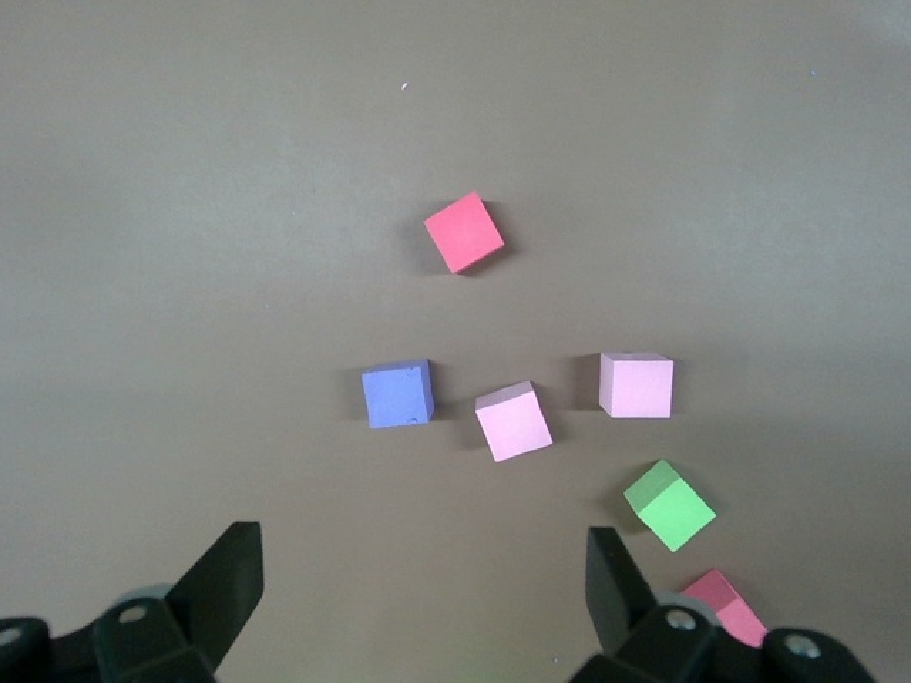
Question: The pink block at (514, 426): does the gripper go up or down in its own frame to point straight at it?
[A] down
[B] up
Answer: A

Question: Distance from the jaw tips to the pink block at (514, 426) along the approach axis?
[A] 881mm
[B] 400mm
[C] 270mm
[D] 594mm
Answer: B

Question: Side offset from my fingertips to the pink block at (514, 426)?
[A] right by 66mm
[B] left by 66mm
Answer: A

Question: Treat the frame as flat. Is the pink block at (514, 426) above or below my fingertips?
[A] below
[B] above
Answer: B

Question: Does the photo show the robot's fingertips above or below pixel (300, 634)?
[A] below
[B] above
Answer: B

